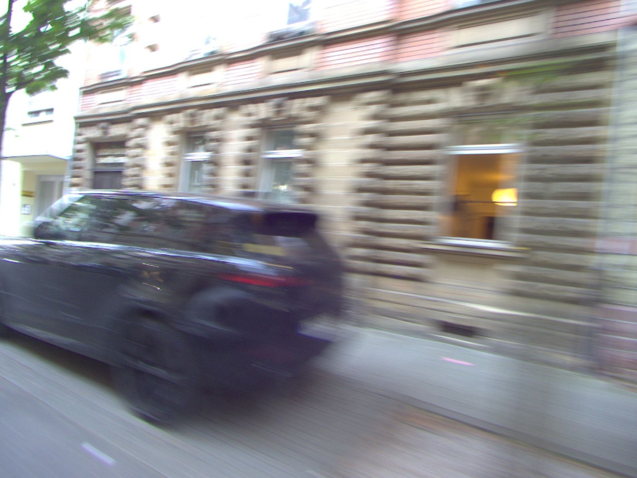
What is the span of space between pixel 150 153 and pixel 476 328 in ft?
27.4

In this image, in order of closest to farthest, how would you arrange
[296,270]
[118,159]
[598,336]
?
[296,270] → [598,336] → [118,159]

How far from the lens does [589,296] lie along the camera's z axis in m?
5.22

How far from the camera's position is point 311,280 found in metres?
2.99

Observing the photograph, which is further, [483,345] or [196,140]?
[196,140]

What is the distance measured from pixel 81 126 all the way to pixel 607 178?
41.8 feet

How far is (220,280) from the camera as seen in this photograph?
2.70 metres

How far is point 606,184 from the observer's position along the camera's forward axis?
5276 millimetres

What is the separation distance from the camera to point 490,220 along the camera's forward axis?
13457 millimetres

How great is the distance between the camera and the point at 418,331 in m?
6.20

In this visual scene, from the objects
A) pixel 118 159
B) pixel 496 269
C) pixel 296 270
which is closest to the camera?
pixel 296 270

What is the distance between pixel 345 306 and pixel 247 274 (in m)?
1.13

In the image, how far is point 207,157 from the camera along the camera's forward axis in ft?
29.7

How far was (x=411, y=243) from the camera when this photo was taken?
21.2 feet

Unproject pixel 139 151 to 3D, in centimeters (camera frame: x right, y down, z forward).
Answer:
(-453, -212, 991)

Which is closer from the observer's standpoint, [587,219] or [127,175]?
[587,219]

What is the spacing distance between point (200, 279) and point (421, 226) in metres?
4.41

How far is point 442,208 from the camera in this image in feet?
21.2

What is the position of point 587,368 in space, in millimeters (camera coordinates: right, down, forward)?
(3522, 1626, 5161)

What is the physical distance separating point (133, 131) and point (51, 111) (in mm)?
4839

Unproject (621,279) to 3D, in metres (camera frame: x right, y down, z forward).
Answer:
(3.84, 0.50, 5.03)

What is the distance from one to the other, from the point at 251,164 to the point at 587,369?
6.48 metres
